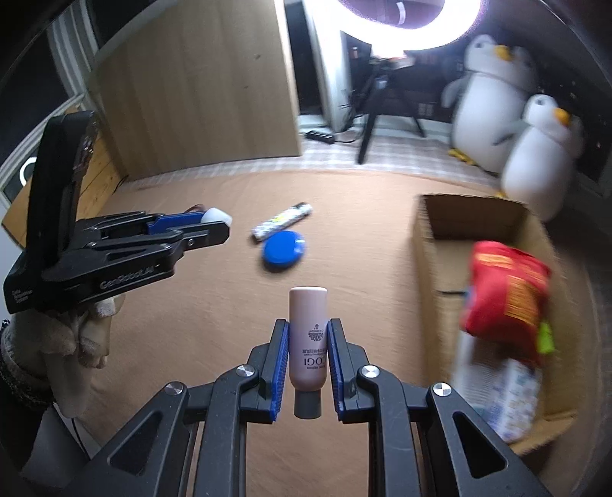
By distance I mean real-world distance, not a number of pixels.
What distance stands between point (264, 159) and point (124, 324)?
1.268 ft

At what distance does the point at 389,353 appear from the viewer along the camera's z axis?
20.6cm

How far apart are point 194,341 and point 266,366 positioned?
0.20m

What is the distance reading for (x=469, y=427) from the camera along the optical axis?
0.05 m

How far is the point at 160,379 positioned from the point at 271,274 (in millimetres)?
193

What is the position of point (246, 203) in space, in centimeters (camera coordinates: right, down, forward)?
(-9.6, -9.6, 35.6)

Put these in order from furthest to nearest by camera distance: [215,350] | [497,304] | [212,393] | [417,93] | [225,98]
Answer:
1. [417,93]
2. [225,98]
3. [215,350]
4. [497,304]
5. [212,393]

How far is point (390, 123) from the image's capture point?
42.2 centimetres

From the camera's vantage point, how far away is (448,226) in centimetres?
24.3

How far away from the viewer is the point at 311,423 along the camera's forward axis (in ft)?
0.59

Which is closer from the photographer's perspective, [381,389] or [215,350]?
[381,389]

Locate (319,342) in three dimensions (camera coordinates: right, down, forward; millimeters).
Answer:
(6, 38, 111)

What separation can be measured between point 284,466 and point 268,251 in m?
0.24

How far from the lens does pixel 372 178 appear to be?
343 mm

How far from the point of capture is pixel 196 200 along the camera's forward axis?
390mm

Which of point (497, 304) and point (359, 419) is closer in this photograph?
point (359, 419)

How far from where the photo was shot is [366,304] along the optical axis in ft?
0.78

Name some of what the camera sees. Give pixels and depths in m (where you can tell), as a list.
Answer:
- cardboard box (432, 260)
- red snack bag (505, 294): 0.136 m
- pink tube (308, 336): 0.110 m
- white jar (217, 216)
